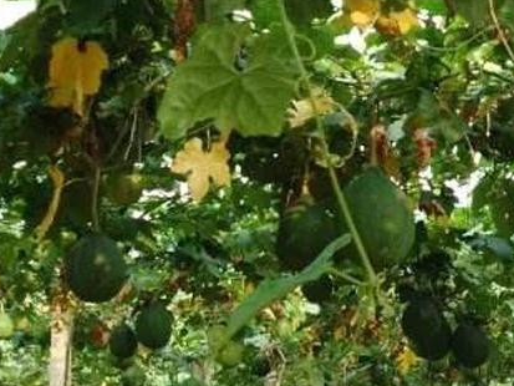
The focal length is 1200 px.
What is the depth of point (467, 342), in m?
4.66
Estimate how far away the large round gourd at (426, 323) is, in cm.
444.9
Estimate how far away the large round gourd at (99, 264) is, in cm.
347.9
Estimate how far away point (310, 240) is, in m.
3.01
